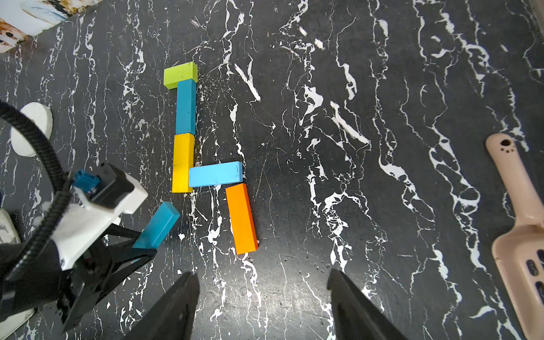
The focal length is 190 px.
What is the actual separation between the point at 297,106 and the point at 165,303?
263 mm

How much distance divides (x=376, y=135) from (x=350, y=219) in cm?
10.6

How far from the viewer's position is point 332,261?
24.3cm

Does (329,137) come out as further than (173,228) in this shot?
No

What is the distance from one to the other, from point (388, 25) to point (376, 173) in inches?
7.41

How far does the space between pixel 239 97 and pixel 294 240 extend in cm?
22.2

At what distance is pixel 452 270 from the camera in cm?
20.8

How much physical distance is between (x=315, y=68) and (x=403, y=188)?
192mm

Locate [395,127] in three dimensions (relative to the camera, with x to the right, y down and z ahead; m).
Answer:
(0.165, -0.053, 0.241)

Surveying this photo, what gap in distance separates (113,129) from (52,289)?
29.8 cm

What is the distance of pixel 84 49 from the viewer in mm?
450

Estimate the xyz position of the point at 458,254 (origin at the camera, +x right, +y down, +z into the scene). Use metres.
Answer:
(0.212, 0.084, 0.209)

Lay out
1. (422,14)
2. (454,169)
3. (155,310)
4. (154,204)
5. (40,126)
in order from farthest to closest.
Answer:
(40,126) → (154,204) → (422,14) → (454,169) → (155,310)

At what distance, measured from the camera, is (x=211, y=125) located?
31.8 centimetres

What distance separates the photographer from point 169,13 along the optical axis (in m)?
0.382

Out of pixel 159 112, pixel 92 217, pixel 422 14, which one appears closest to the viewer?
pixel 92 217

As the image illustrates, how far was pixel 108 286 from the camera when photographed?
0.220m

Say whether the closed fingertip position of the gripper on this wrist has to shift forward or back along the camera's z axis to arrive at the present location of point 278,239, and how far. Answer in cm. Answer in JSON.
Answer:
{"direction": "forward", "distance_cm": 17.1}

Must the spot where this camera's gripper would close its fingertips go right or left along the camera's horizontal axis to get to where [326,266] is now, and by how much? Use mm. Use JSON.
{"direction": "right", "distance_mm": 78}

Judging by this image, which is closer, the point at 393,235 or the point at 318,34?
the point at 393,235

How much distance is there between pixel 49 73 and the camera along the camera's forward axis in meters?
0.479

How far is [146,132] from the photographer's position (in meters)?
0.359

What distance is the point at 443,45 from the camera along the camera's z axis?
0.235 m

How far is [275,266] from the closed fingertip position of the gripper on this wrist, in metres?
0.182

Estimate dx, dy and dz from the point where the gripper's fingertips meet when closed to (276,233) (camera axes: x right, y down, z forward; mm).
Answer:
(15, 30, 172)

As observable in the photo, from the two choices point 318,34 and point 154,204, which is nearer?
point 318,34

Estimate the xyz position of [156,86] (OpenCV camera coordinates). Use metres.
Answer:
(-0.208, -0.153, 0.365)
